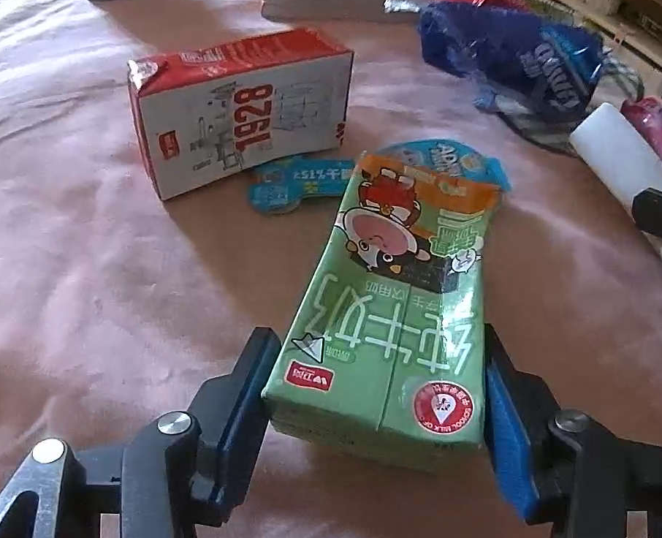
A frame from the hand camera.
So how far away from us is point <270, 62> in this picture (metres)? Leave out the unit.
0.160
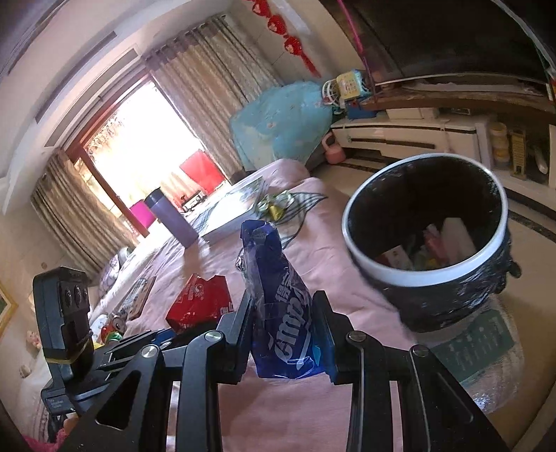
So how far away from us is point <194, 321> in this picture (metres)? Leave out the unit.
0.149
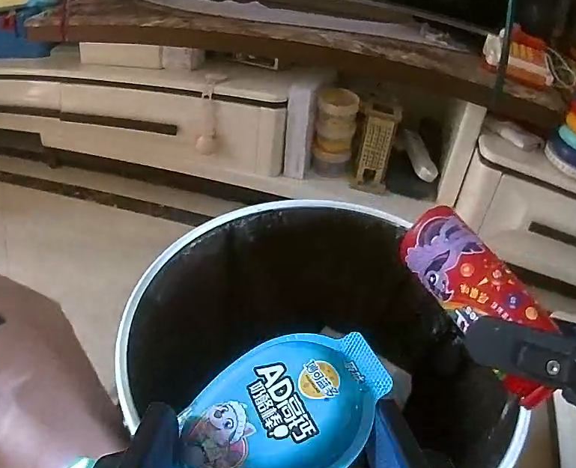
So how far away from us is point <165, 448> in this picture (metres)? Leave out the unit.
0.096
